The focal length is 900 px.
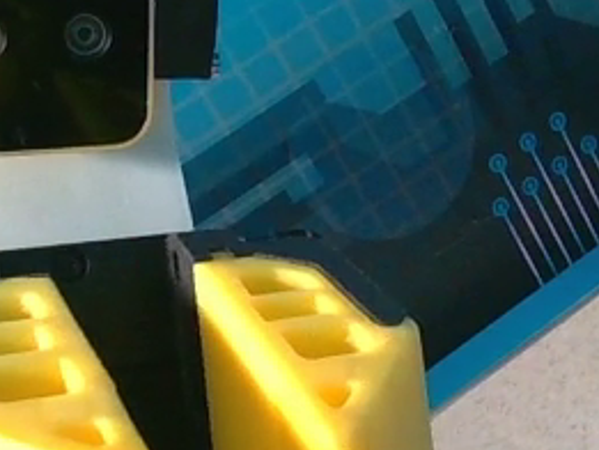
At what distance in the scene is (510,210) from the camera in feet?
2.876

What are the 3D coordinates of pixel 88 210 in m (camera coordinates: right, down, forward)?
(-0.041, -0.003, 0.173)

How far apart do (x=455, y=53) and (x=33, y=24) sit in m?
0.709

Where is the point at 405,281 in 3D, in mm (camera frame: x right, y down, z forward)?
(100, 53, 859)

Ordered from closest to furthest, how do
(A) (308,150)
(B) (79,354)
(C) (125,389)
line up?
(B) (79,354), (C) (125,389), (A) (308,150)

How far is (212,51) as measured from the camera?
0.563 feet

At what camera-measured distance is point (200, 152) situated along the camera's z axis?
77.8 centimetres

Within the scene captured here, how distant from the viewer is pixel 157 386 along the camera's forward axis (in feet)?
0.549

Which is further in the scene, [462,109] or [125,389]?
[462,109]

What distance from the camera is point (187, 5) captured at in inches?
6.55

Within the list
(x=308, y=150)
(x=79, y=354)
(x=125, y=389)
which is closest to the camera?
(x=79, y=354)

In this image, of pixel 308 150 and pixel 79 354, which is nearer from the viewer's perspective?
pixel 79 354

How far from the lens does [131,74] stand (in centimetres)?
16.7

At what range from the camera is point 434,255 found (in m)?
0.863

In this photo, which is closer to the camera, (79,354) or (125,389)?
(79,354)

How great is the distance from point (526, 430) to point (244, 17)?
1.355 ft

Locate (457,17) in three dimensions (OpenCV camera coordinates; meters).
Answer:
(0.145, -0.190, 0.822)

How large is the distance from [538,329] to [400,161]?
20.3 centimetres

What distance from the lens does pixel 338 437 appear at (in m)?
0.101

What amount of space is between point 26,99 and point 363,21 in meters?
0.665

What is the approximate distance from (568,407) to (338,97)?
326mm

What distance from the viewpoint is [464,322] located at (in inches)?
34.92

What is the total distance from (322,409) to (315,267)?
47 millimetres
